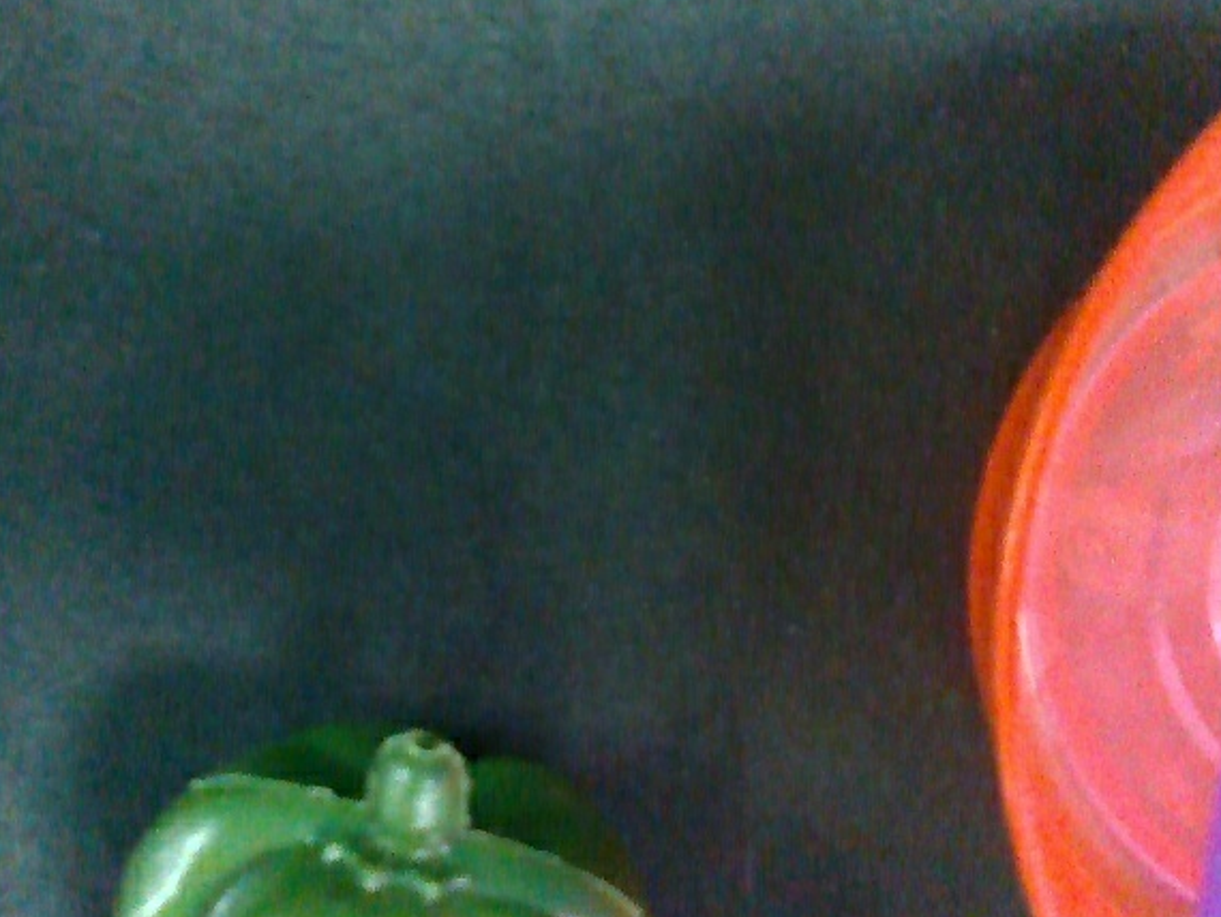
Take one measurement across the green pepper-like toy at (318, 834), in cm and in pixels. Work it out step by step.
Actual size ≈ 4.4 cm
Edge pixels: (144, 834), (613, 834)
Apparent size = 613 − 144 = 469 px
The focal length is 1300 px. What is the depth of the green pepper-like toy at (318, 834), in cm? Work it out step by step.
Distance from the camera = focal length × actual size ÷ apparent size = 1300 × 4.4 ÷ 469 = 12.2 cm
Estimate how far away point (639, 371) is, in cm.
14.7
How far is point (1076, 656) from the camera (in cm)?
13.9
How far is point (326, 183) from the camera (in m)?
0.15
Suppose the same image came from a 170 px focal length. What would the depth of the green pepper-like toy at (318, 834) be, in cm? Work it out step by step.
Distance from the camera = focal length × actual size ÷ apparent size = 170 × 4.4 ÷ 469 = 1.6 cm
